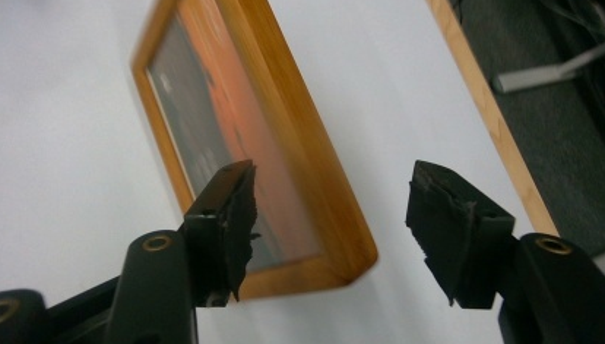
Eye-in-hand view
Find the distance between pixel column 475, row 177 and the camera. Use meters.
0.297 meters from the camera.
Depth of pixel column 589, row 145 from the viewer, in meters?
Approximately 1.414 meters.
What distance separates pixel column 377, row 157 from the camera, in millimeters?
Roughly 271 millimeters from the viewpoint.
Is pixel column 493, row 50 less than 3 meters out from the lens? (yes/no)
yes
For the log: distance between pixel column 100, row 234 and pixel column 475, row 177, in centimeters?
I'd say 30.8 centimeters.
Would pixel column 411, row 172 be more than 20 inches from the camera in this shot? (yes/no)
no
